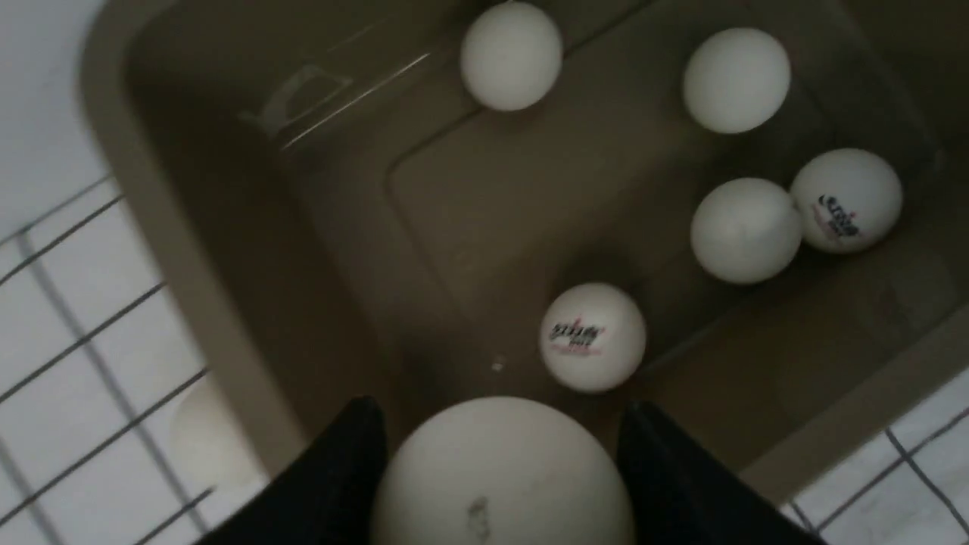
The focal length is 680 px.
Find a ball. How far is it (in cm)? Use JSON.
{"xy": [503, 475], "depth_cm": 9.4}
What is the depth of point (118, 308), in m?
0.293
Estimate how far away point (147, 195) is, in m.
0.219
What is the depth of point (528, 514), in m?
0.090
